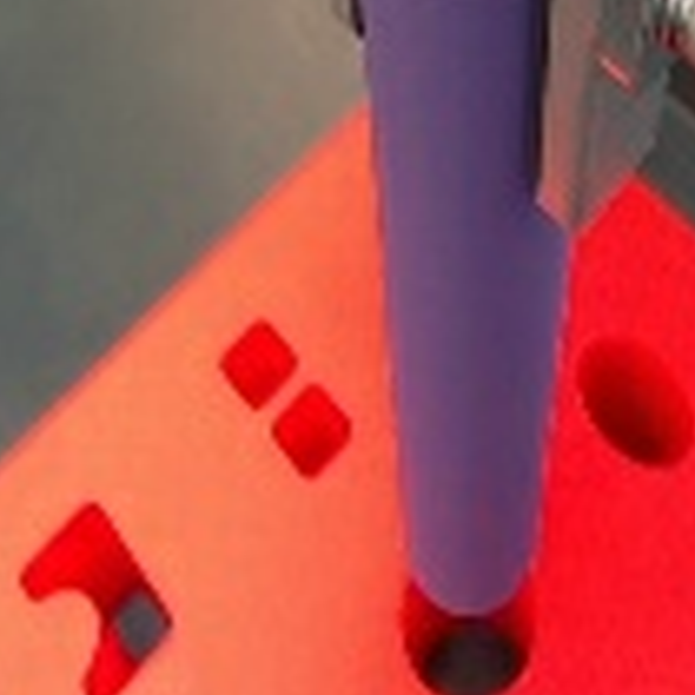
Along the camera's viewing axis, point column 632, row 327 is 30.2 cm out.
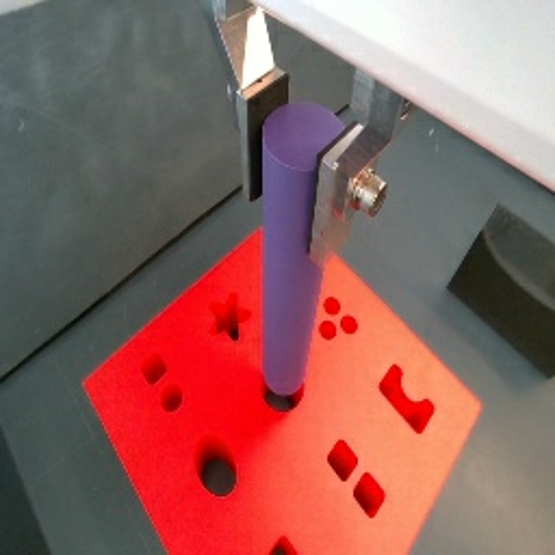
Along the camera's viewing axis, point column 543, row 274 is 38.9 cm out.
